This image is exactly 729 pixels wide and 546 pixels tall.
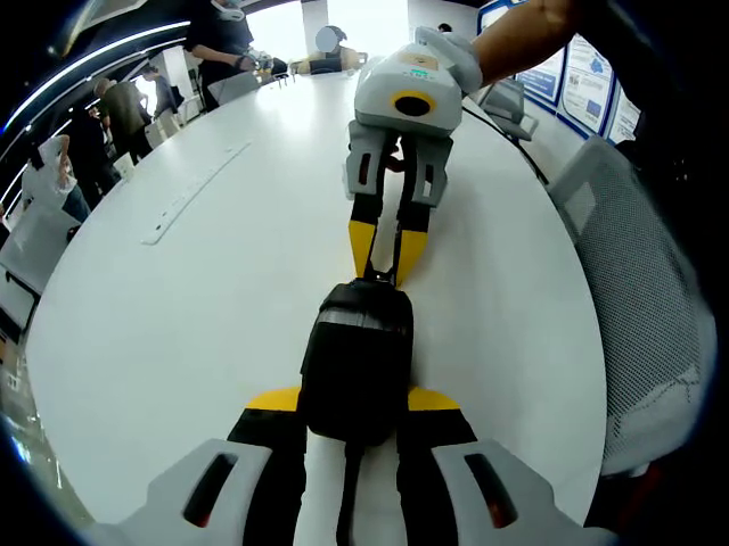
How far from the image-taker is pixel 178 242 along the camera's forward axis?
0.261 m

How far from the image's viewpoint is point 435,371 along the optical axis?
0.170 metres

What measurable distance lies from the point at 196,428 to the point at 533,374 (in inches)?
11.67

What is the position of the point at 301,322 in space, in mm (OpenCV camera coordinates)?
(-49, 39, 196)

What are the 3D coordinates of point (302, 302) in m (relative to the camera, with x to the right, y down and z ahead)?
(-0.050, 0.022, 0.206)

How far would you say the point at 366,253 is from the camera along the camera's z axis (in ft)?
0.636

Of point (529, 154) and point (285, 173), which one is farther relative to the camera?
point (529, 154)

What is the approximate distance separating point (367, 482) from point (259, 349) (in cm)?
13.5

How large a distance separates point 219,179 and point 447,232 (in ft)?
1.241

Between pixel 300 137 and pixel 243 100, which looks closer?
pixel 300 137

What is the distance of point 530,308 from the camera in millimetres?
193

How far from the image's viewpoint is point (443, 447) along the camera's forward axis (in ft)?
0.200

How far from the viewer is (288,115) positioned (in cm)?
53.8

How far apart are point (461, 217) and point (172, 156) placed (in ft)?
2.539

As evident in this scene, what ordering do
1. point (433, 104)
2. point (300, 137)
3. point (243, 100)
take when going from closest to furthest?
point (433, 104) < point (300, 137) < point (243, 100)

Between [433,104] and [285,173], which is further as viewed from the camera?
[285,173]

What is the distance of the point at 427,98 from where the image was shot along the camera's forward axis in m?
0.115

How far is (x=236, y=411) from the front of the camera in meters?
0.151

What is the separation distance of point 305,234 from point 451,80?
0.204 metres

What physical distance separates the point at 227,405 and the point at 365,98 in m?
0.249

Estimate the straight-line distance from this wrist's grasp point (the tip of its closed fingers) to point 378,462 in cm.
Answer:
6.9

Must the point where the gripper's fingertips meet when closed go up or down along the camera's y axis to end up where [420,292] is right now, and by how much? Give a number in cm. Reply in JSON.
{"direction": "up", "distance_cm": 4.4}

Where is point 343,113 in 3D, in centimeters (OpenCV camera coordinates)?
(-4.0, -42.0, 51.2)

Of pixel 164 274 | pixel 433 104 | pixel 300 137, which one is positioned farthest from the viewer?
pixel 300 137

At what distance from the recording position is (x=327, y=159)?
0.350 metres

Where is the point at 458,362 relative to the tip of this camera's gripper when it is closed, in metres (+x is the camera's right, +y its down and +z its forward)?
(0.076, 0.010, 0.057)

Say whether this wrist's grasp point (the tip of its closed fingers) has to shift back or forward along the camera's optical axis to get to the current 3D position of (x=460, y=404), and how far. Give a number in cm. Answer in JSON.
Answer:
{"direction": "forward", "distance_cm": 3.7}
